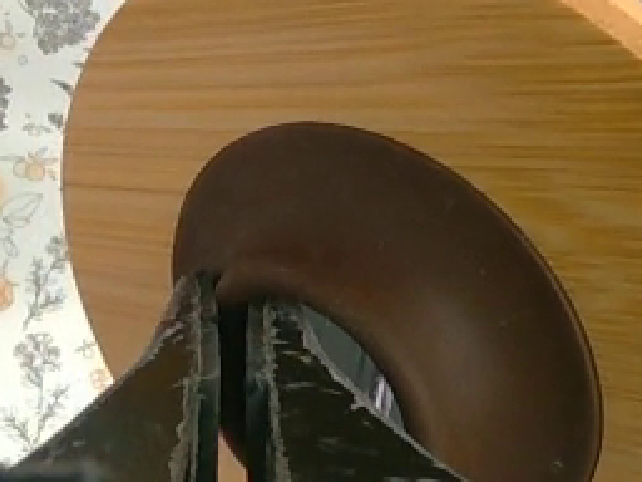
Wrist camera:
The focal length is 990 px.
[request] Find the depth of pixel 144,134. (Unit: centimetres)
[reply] 14.0 centimetres.
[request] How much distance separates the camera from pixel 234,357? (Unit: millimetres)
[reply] 110 millimetres.
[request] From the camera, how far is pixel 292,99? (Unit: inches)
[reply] 5.1 inches.
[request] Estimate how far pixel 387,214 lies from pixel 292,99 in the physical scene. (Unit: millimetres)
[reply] 20 millimetres.
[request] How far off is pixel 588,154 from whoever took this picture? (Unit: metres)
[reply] 0.117 metres.
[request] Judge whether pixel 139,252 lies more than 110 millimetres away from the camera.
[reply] Yes.
